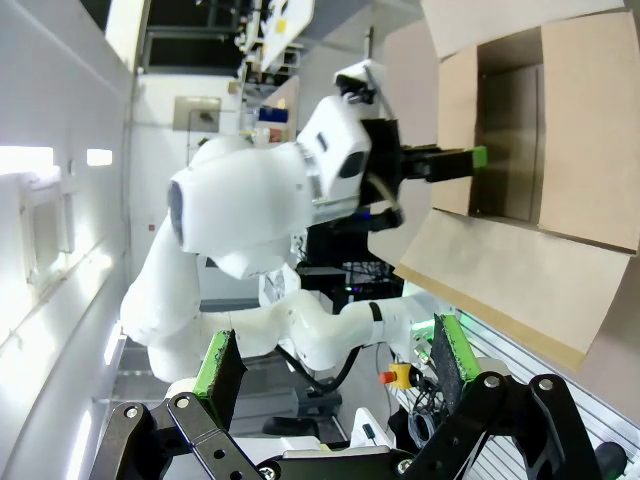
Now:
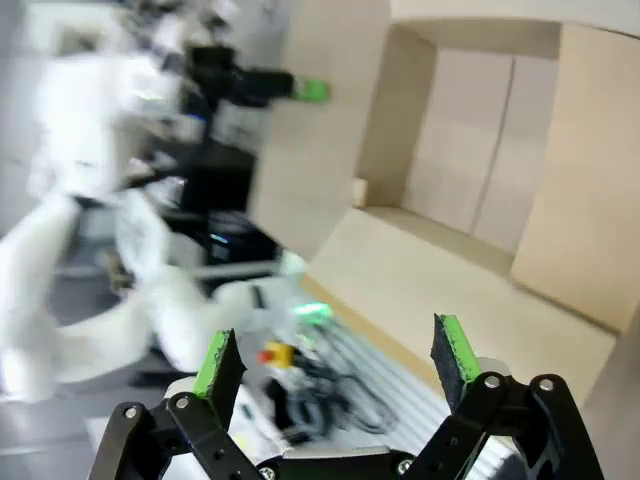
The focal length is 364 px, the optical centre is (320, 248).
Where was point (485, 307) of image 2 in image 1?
[529, 258]
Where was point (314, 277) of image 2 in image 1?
[407, 265]
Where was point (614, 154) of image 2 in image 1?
[594, 108]
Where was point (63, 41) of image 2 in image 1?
[188, 118]
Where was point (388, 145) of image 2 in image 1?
hidden
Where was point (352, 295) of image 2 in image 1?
[433, 271]
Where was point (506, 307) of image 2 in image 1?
[544, 254]
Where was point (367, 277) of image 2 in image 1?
[444, 256]
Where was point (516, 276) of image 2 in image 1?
[547, 227]
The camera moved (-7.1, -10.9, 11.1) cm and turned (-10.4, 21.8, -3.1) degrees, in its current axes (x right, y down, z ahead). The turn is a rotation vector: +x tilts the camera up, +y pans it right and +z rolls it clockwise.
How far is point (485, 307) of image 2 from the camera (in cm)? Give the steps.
Match in image 1: (529, 258)
Lens distortion: too large to triangulate
Estimated depth ≈ 31.9 cm
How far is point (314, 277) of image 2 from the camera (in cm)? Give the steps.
Match in image 1: (407, 265)
Lens distortion: small
Corrected for the turn = (407, 265) rotated by (10.4, -21.8, 3.1) degrees = (267, 199)
Shift in y = 199 - 277 = -78 px
Pixels from centre = 199 - 248 = -49 px
Depth = (focal length · move down - pixels from centre · move ahead) / shift = (364 · (-10.9) - (-49) · 11.1) / (-78) = (-3967.6 - (-543.9)) / (-78) = -3423.7 / (-78) = 43.9 cm
